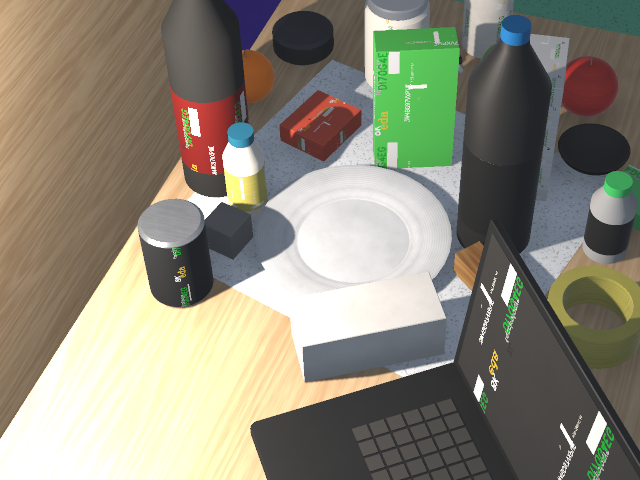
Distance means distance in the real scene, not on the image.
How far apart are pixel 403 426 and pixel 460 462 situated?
0.071 metres

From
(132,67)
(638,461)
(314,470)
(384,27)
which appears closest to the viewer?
(638,461)

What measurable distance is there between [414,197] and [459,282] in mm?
135

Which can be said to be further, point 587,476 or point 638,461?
point 587,476

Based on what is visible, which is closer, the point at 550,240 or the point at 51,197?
the point at 550,240

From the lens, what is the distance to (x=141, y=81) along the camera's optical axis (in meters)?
1.926

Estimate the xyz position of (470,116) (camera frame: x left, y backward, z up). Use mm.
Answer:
(-161, -1285, 132)

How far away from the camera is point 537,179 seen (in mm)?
1350

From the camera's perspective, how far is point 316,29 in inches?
65.46

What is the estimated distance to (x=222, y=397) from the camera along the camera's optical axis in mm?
1296

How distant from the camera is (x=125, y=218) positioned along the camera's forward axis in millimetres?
1995

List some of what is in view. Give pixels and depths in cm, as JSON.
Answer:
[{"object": "box", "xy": [414, 97], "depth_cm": 143.6}, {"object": "block", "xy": [228, 230], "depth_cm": 140.2}]

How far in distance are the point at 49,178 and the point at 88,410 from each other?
523 millimetres

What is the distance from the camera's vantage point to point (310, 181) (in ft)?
4.899

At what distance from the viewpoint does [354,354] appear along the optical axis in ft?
4.225

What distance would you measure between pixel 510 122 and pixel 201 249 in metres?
0.363

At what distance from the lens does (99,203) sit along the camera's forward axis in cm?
188.9

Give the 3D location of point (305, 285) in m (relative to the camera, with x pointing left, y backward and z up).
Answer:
(0.017, -1.382, -0.052)
